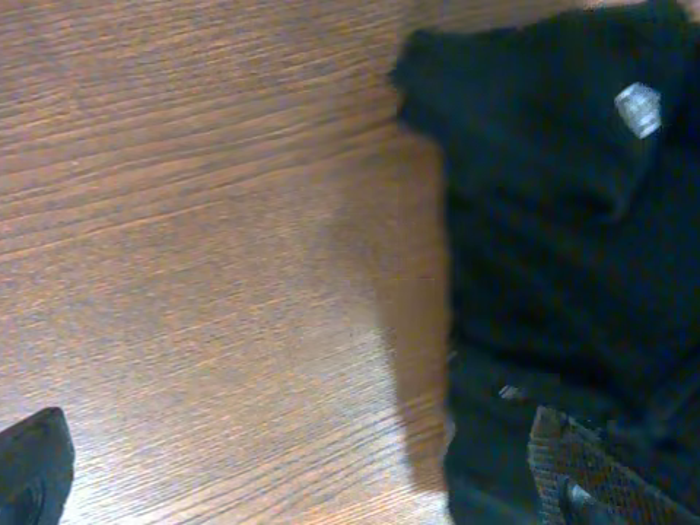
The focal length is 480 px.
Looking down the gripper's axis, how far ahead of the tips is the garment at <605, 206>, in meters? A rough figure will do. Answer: around 0.13 metres
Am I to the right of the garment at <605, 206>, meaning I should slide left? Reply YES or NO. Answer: NO
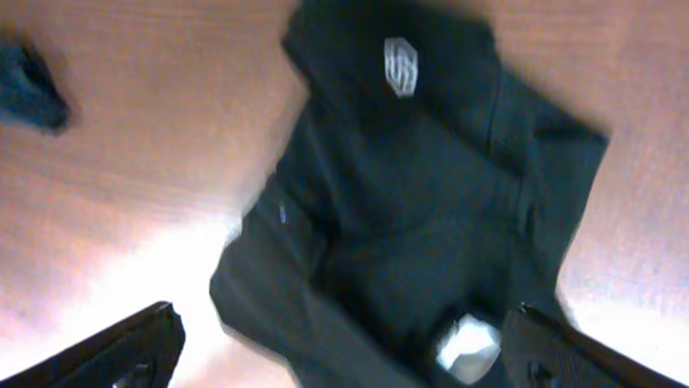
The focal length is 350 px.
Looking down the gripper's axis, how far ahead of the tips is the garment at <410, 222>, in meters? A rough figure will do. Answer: around 0.10 metres
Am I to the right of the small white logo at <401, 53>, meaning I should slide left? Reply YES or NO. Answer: NO
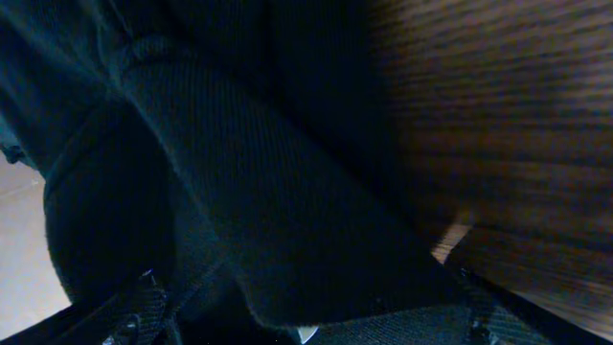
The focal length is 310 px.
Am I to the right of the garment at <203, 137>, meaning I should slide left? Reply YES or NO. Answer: YES
